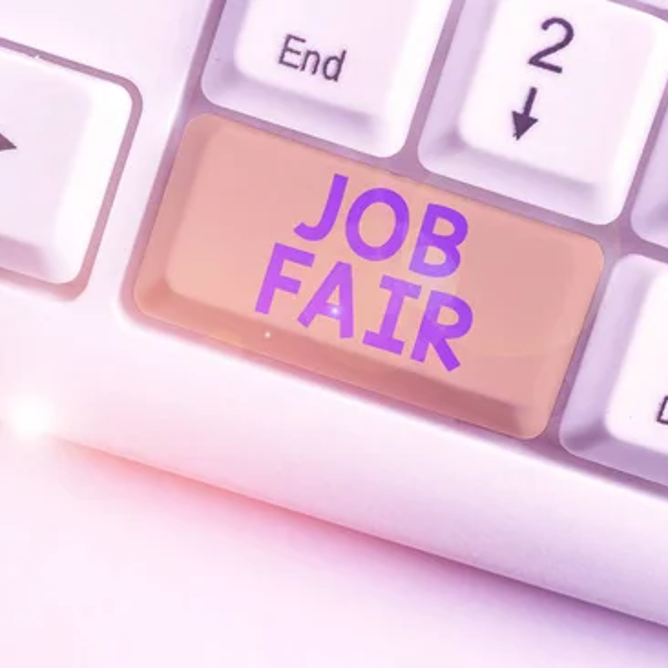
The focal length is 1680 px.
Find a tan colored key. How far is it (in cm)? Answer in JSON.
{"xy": [369, 276], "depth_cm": 13.8}
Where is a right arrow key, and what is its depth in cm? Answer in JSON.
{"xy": [6, 159], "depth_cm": 13.5}
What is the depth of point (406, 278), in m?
0.139
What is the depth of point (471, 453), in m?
0.141
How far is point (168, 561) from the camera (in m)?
0.147
